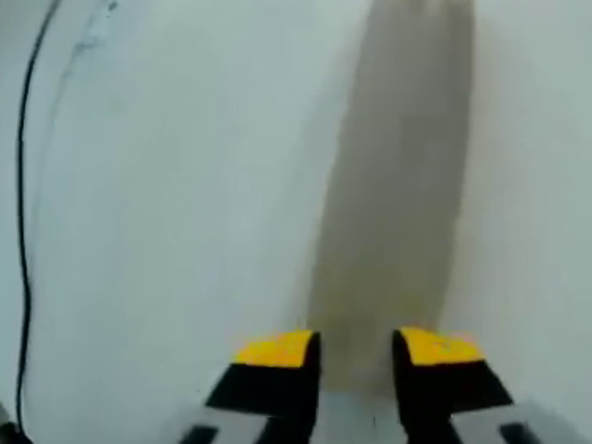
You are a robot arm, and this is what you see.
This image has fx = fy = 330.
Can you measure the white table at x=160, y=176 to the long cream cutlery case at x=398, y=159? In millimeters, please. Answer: My estimate is 138 mm.
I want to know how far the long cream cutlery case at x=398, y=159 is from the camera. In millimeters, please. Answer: Around 149 mm.
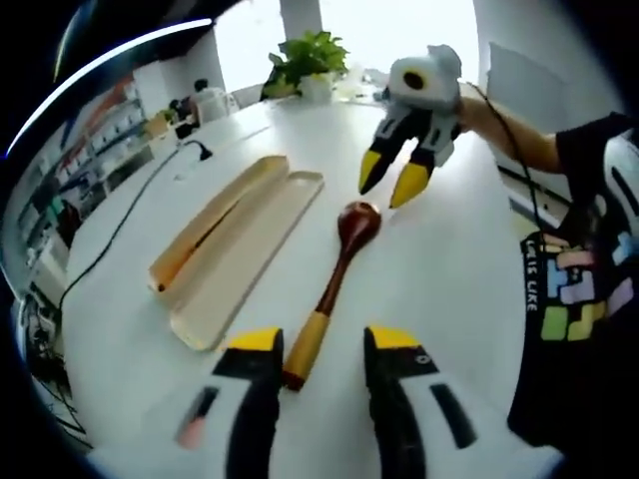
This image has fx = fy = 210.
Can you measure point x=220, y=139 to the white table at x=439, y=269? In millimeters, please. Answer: My estimate is 662 mm.
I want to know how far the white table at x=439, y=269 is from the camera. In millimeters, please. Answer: Around 150 mm.
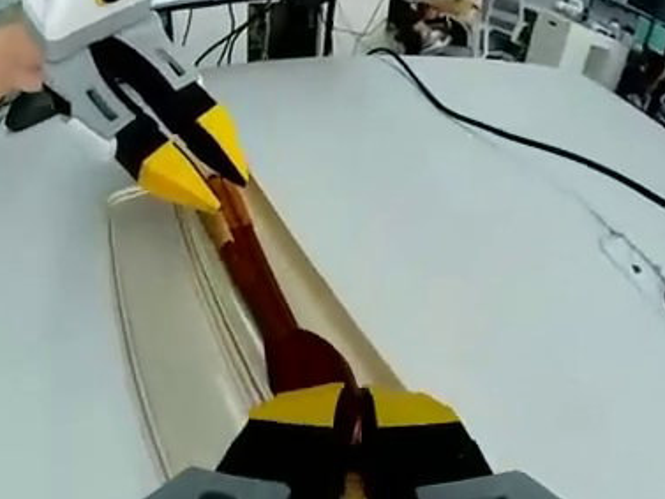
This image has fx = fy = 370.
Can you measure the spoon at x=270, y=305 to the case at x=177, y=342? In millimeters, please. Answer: My estimate is 53 mm.
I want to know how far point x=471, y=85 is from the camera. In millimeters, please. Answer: Around 479 mm.
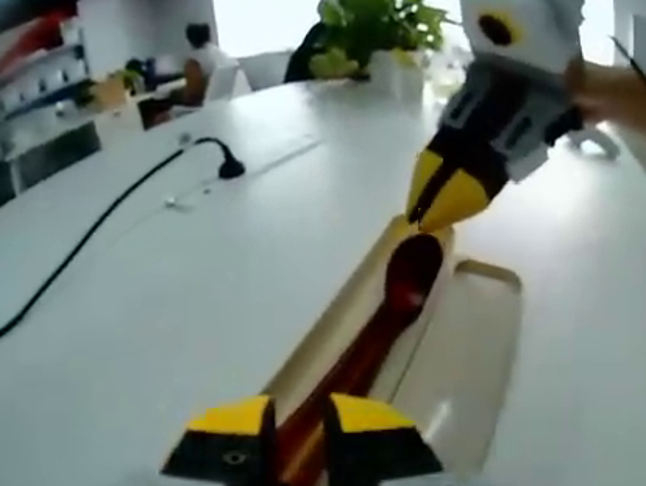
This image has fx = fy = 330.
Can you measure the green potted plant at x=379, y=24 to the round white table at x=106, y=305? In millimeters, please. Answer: My estimate is 885 mm.
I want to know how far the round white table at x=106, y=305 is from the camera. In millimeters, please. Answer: Around 220 mm.
